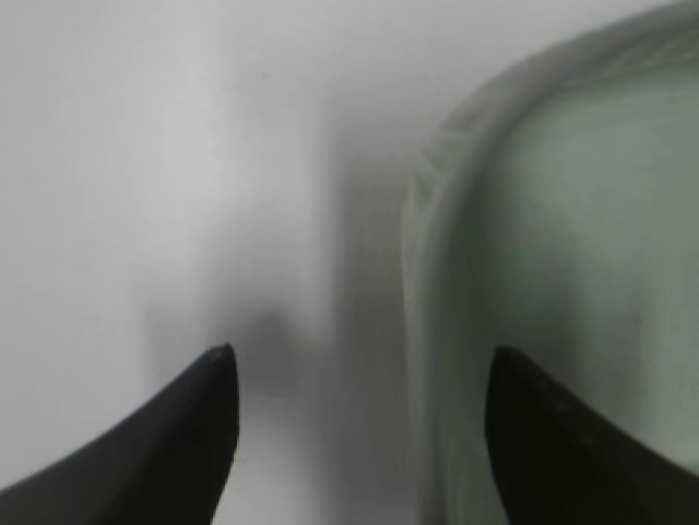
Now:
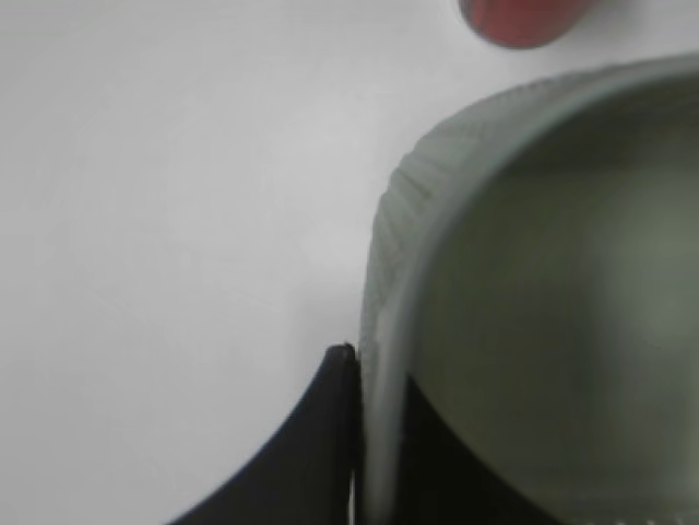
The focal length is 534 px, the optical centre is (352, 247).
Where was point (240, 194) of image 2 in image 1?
out of view
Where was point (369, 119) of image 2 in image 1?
out of view
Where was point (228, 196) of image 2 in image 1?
out of view
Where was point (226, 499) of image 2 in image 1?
on the gripper
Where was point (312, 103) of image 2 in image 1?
out of view
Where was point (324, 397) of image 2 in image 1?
on the gripper
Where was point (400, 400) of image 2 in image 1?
on the gripper
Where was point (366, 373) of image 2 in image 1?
on the gripper
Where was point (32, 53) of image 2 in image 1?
out of view
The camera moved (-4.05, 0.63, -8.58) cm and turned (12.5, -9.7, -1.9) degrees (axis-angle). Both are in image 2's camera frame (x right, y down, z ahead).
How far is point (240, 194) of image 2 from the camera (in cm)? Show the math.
Same point in image 1: out of view, so can't triangulate
Depth by eye: about 24.5 cm
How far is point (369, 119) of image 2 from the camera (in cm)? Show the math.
Same point in image 1: out of view, so can't triangulate
Depth by eye: about 23.6 cm
